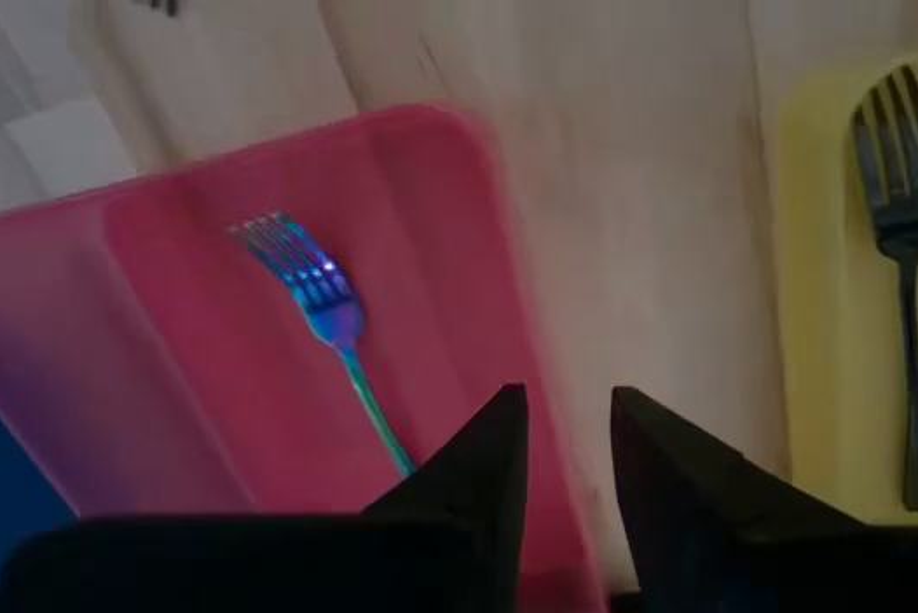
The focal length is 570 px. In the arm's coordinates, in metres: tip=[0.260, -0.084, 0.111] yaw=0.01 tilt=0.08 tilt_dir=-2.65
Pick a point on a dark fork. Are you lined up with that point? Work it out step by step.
Dark fork: pixel (908, 198)
Where the gripper would land: (579, 248)
Offset right in the picture ≈ 0.119 m
Offset up in the picture ≈ 0.023 m
Picture right, in the arm's axes = (cos(yaw), sin(yaw)) = (cos(0.01), sin(0.01)) = (1.000, 0.010)
Picture up, in the arm's axes = (-sin(yaw), cos(yaw)) = (-0.010, 1.000)
Move = offset right × picture right + offset up × picture up = 0.119 × (1.000, 0.010) + 0.023 × (-0.010, 1.000) = (0.119, 0.024) m
New position = tip + move = (0.260, -0.084) + (0.119, 0.024) = (0.379, -0.060) m
Length of the move = √(0.119² + 0.024²) = 0.121 m
Lined up (within 0.02 m)? 0.121 ≥ 0.02, so no
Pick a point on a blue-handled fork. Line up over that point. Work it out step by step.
Blue-handled fork: pixel (308, 271)
Where the gripper would land: (579, 248)
Offset right in the picture ≈ -0.108 m
Offset up in the picture ≈ -0.008 m
Picture right, in the arm's axes = (cos(yaw), sin(yaw)) = (cos(0.01), sin(0.01)) = (1.000, 0.010)
Picture up, in the arm's axes = (-sin(yaw), cos(yaw)) = (-0.010, 1.000)
Move = offset right × picture right + offset up × picture up = -0.108 × (1.000, 0.010) + (-0.008) × (-0.010, 1.000) = (-0.108, -0.009) m
New position = tip + move = (0.260, -0.084) + (-0.108, -0.009) = (0.152, -0.093) m
Length of the move = √((-0.108)² + (-0.009)²) = 0.108 m
Lined up before moving (within 0.02 m)? 0.108 ≥ 0.02, so no
